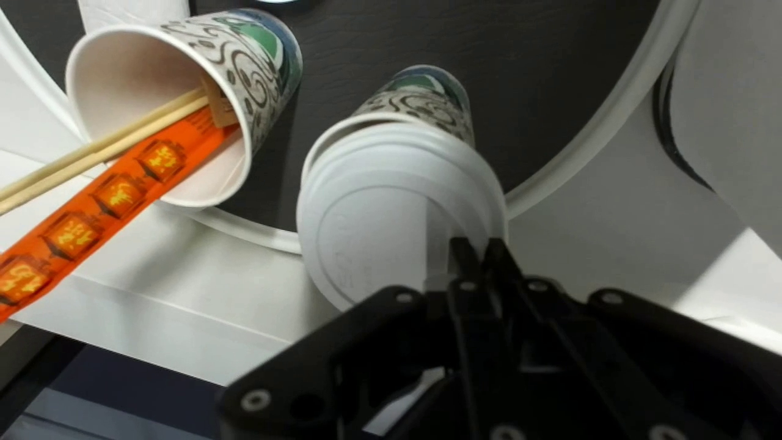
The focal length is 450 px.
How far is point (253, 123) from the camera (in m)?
0.212
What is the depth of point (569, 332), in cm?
9.9
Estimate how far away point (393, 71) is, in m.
0.288
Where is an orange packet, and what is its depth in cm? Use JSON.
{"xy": [116, 198], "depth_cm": 21.6}
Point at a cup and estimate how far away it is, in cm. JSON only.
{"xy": [428, 101], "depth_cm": 21.4}
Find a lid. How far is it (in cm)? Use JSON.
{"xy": [378, 226], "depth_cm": 17.7}
